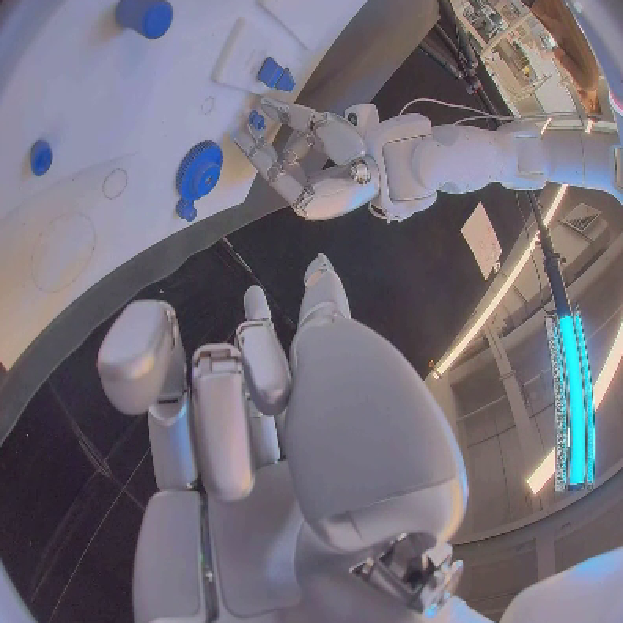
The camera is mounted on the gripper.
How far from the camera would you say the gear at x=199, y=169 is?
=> 19.1 cm
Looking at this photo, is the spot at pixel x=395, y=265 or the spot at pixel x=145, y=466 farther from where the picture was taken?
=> The spot at pixel x=395, y=265
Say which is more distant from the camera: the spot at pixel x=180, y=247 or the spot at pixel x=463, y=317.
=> The spot at pixel x=463, y=317
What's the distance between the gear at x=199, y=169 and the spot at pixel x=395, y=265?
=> 96.6 cm
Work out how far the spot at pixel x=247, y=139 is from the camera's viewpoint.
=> 22.9 cm
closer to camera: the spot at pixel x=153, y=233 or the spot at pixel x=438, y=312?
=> The spot at pixel x=153, y=233
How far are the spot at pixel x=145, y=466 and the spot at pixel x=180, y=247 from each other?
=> 59.6 cm
